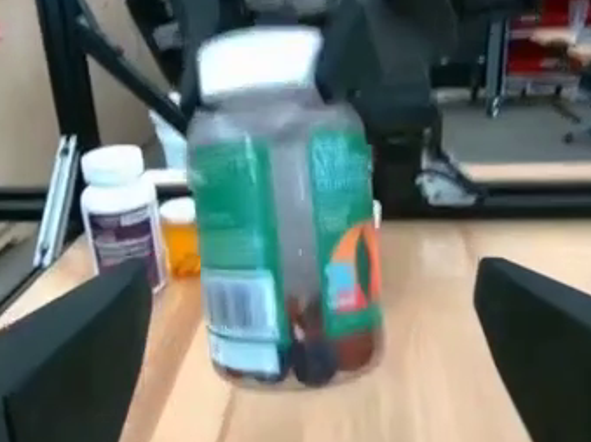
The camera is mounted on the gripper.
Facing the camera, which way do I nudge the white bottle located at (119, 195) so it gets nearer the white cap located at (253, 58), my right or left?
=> left
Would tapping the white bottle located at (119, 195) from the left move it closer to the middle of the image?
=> yes
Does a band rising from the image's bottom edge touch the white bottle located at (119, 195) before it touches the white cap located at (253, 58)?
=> yes
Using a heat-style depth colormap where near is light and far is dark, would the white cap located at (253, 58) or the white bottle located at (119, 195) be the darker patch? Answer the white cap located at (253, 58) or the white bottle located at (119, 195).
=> the white bottle
